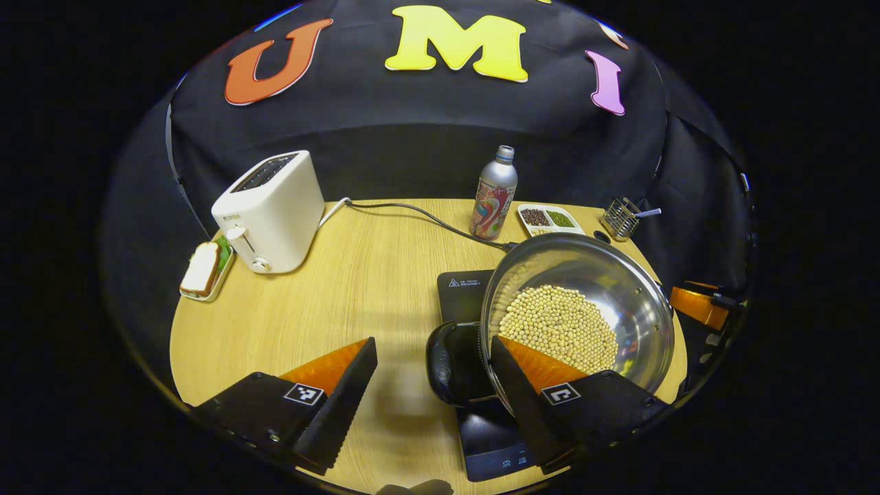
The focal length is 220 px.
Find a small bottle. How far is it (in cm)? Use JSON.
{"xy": [496, 186], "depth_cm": 30.1}
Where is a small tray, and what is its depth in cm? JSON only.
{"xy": [536, 229], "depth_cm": 38.8}
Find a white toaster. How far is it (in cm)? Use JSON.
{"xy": [267, 212], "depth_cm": 21.8}
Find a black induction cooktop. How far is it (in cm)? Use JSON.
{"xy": [456, 286], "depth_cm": 25.7}
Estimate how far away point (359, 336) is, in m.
0.247
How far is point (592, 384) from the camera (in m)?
0.062
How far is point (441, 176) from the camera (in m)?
0.529
